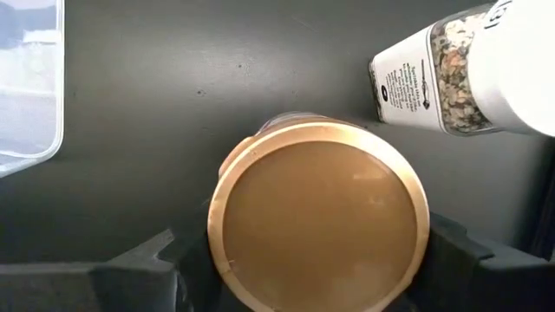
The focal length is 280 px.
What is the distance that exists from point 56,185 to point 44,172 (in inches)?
0.43

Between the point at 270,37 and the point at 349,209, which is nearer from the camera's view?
the point at 349,209

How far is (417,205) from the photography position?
2.92 inches

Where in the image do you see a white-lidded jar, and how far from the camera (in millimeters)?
[442, 82], 98 millimeters

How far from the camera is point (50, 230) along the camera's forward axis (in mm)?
187

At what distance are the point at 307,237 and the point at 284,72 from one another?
4.51 inches

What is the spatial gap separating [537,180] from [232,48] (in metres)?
0.21

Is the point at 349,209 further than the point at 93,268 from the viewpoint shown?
Yes

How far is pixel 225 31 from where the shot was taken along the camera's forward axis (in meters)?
0.16

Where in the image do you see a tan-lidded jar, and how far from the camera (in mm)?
(320, 227), 78 mm

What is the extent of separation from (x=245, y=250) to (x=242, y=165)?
0.02 metres

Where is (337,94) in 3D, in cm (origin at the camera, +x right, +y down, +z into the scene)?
(3.6, -3.9, 17.0)

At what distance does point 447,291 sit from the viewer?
70mm

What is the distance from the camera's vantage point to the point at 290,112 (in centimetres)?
17.1

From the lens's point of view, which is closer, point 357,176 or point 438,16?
point 357,176

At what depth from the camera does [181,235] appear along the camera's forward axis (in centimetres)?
7.0

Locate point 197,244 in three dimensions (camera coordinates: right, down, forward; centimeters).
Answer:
(-2.1, 2.2, 7.2)

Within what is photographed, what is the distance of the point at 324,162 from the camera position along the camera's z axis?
74mm

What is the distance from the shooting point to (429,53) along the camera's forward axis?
0.335 feet
